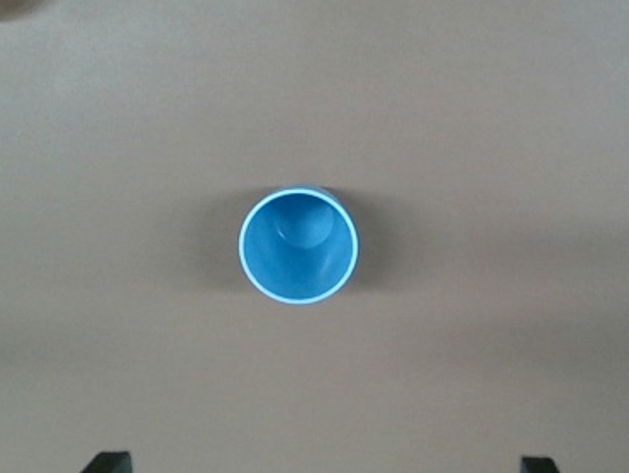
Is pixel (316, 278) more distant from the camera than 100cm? nope
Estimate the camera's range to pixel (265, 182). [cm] 53.8cm
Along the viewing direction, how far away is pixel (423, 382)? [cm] 57.0cm
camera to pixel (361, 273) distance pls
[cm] 55.1cm
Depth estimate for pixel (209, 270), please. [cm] 55.7cm
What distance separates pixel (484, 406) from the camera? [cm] 57.1cm
